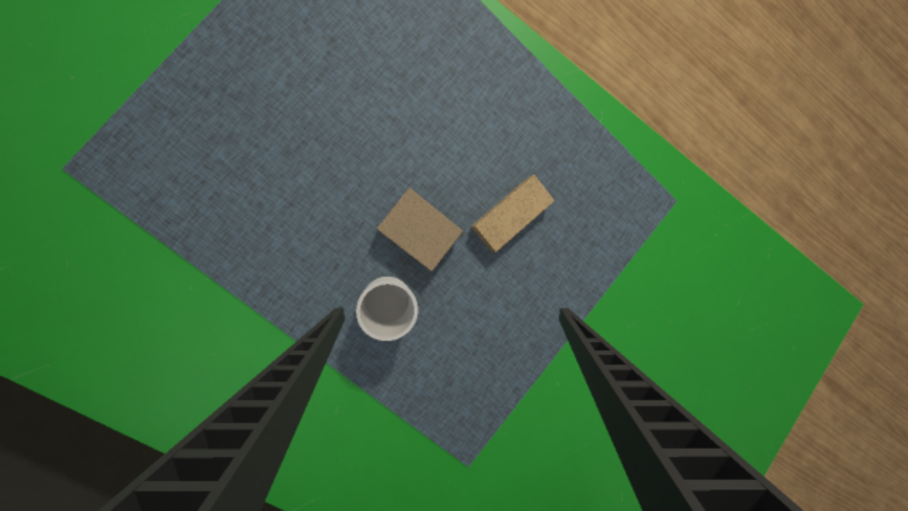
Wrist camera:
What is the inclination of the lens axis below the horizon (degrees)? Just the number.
79

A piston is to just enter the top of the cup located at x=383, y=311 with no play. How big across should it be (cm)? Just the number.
5.2

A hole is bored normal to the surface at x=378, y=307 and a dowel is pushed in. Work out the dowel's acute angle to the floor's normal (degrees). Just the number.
1

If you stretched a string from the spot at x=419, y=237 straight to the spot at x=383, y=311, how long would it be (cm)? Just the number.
9.3

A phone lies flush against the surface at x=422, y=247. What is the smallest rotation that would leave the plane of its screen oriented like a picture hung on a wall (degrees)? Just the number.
90

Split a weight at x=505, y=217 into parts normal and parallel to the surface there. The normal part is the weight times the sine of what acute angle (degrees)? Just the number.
90

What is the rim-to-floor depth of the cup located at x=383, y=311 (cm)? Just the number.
5.5

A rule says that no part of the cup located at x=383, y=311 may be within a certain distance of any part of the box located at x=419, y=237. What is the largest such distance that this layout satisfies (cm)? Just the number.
2.8

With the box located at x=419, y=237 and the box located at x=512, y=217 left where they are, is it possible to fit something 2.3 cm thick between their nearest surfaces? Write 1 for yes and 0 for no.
0

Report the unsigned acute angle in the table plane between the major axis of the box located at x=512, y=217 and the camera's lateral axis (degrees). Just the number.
40

